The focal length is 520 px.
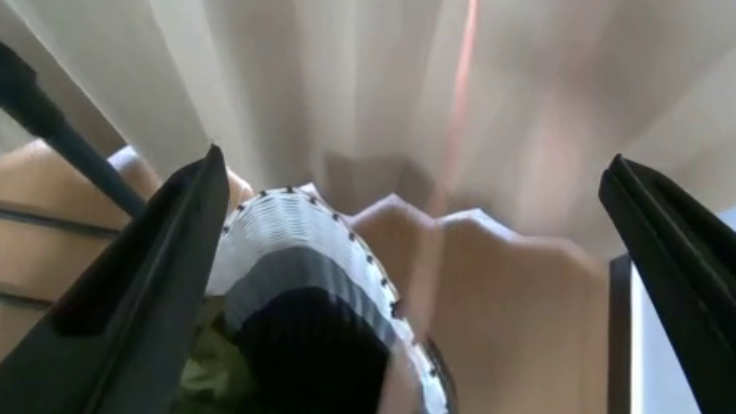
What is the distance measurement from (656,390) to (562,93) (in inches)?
25.65

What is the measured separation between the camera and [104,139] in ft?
3.399

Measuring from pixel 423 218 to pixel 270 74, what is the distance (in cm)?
57.1

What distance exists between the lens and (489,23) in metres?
0.503

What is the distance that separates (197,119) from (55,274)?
46.0 cm

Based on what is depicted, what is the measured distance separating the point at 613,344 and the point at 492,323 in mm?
257

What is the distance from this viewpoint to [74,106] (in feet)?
2.979

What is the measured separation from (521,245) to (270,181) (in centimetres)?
55.5

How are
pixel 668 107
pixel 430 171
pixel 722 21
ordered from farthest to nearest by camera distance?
pixel 430 171 > pixel 668 107 > pixel 722 21

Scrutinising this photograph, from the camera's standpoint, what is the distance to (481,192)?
0.940 m

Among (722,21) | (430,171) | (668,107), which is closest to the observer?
(722,21)

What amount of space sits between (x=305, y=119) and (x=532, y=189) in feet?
1.346

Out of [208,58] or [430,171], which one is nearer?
[208,58]

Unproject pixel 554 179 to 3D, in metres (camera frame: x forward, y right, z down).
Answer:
(0.841, 0.307, -0.045)

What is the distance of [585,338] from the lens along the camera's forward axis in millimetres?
1088

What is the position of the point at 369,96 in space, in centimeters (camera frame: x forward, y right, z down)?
(65.4, 0.3, -14.0)

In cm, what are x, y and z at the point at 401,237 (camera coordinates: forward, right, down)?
(112.2, 7.4, 6.4)

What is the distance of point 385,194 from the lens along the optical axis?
104.3 cm

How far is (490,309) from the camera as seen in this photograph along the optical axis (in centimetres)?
109.5

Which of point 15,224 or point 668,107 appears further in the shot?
point 15,224

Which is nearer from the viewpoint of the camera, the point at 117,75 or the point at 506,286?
the point at 117,75

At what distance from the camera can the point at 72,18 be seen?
609 mm

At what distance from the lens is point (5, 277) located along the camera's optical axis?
1.050 metres
